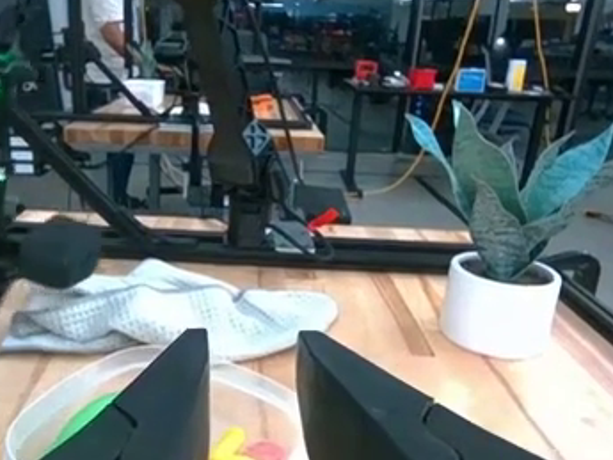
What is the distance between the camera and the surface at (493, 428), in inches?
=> 18.3
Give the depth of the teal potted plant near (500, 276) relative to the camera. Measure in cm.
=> 58.4
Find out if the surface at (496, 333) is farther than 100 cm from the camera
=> No
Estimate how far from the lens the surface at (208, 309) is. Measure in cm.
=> 56.3
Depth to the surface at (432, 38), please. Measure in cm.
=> 445.6
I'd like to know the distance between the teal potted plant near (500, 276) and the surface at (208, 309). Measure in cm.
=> 28.0
